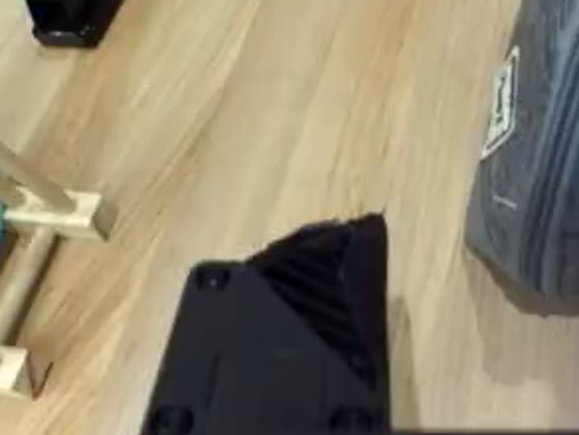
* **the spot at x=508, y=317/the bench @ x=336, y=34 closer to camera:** spot at x=508, y=317
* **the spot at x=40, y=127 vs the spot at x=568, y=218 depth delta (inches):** 6.6
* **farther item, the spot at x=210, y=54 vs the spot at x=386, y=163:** spot at x=210, y=54
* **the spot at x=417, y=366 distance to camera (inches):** 9.9
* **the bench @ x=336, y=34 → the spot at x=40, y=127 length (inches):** 6.0
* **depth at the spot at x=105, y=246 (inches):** 12.6
